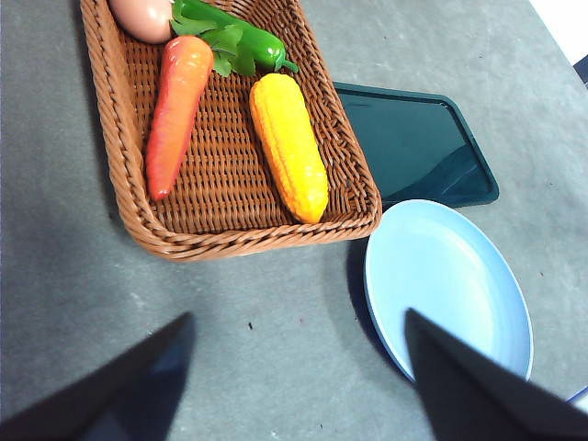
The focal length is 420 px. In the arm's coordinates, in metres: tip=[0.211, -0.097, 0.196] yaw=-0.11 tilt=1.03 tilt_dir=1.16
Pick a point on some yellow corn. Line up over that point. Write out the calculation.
Yellow corn: pixel (289, 146)
Spot straight below the gripper: (174, 420)
Offset right in the picture ~ 0.044 m
Offset up in the picture ~ 0.192 m
Picture right, in the arm's axes = (cos(yaw), sin(yaw)) = (cos(-0.11), sin(-0.11)) = (0.994, -0.110)
Picture up, in the arm's axes = (-sin(yaw), cos(yaw)) = (0.110, 0.994)
Move = offset right * picture right + offset up * picture up = 0.044 * (0.994, -0.110) + 0.192 * (0.110, 0.994) = (0.065, 0.186) m
New position = tip + move = (0.211, -0.097) + (0.065, 0.186) = (0.276, 0.089) m
Length of the move = sqrt(0.065**2 + 0.186**2) = 0.197 m
Already lined up (within 0.02 m)? 0.197 >= 0.02, so no
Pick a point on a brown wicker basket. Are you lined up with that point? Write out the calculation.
Brown wicker basket: pixel (120, 175)
Spot straight below the gripper: (174, 420)
Offset right in the picture ~ -0.066 m
Offset up in the picture ~ 0.113 m
Picture right, in the arm's axes = (cos(yaw), sin(yaw)) = (cos(-0.11), sin(-0.11)) = (0.994, -0.110)
Picture up, in the arm's axes = (-sin(yaw), cos(yaw)) = (0.110, 0.994)
Move = offset right * picture right + offset up * picture up = -0.066 * (0.994, -0.110) + 0.113 * (0.110, 0.994) = (-0.053, 0.120) m
New position = tip + move = (0.211, -0.097) + (-0.053, 0.120) = (0.158, 0.023) m
Length of the move = sqrt((-0.053)**2 + 0.120**2) = 0.131 m
Lined up (within 0.02 m)? 0.131 >= 0.02, so no
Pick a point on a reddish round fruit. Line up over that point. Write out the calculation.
Reddish round fruit: pixel (142, 14)
Spot straight below the gripper: (174, 420)
Offset right in the picture ~ -0.087 m
Offset up in the picture ~ 0.283 m
Picture right, in the arm's axes = (cos(yaw), sin(yaw)) = (cos(-0.11), sin(-0.11)) = (0.994, -0.110)
Picture up, in the arm's axes = (-sin(yaw), cos(yaw)) = (0.110, 0.994)
Move = offset right * picture right + offset up * picture up = -0.087 * (0.994, -0.110) + 0.283 * (0.110, 0.994) = (-0.055, 0.291) m
New position = tip + move = (0.211, -0.097) + (-0.055, 0.291) = (0.156, 0.194) m
Length of the move = sqrt((-0.055)**2 + 0.291**2) = 0.296 m
Already lined up (within 0.02 m)? 0.296 >= 0.02, so no
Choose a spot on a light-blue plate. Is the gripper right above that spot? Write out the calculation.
Light-blue plate: pixel (446, 280)
Spot straight below the gripper: (174, 420)
Offset right in the picture ~ 0.249 m
Offset up in the picture ~ 0.146 m
Picture right, in the arm's axes = (cos(yaw), sin(yaw)) = (cos(-0.11), sin(-0.11)) = (0.994, -0.110)
Picture up, in the arm's axes = (-sin(yaw), cos(yaw)) = (0.110, 0.994)
Move = offset right * picture right + offset up * picture up = 0.249 * (0.994, -0.110) + 0.146 * (0.110, 0.994) = (0.264, 0.118) m
New position = tip + move = (0.211, -0.097) + (0.264, 0.118) = (0.475, 0.021) m
Length of the move = sqrt(0.264**2 + 0.118**2) = 0.289 m
Lined up (within 0.02 m)? 0.289 >= 0.02, so no
